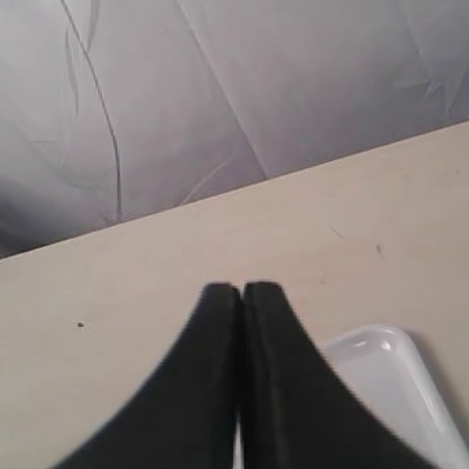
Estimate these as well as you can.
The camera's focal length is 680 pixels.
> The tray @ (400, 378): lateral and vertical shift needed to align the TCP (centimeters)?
Right by 11.0 centimeters and down by 23.8 centimeters.
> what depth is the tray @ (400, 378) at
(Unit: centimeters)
46.9 centimeters.
